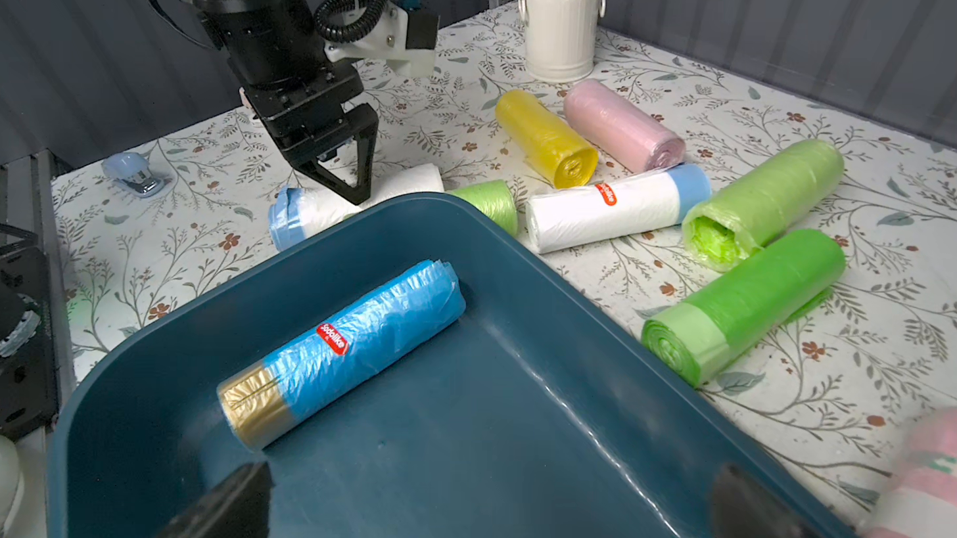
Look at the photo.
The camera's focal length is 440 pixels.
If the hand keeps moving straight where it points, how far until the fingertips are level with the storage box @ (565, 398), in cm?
Approx. 14.3 cm.
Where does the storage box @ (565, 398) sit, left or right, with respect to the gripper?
Right.
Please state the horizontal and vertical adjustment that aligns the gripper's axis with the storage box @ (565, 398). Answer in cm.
4.2 cm to the right, then 11.8 cm down.
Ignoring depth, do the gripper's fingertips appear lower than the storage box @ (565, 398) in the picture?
Yes.
